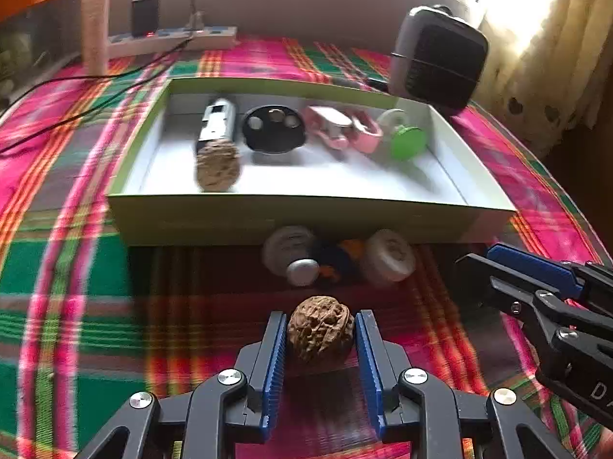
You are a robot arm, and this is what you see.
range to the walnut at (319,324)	0.11 m
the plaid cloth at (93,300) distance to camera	0.11 m
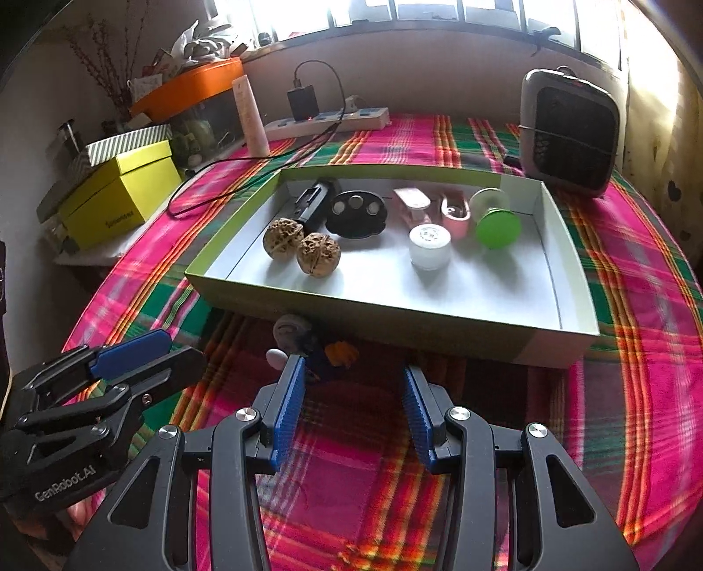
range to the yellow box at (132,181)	0.30 m
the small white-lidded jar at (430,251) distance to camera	0.16 m
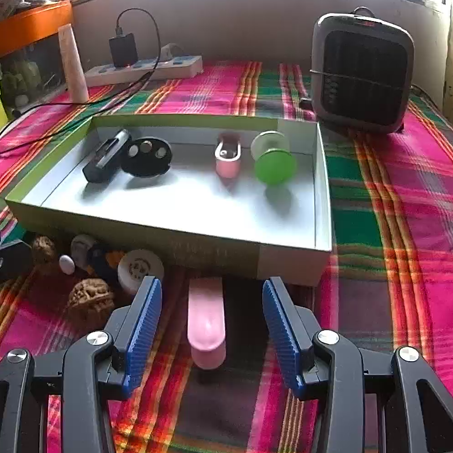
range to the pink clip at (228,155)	0.23 m
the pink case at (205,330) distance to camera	0.12 m
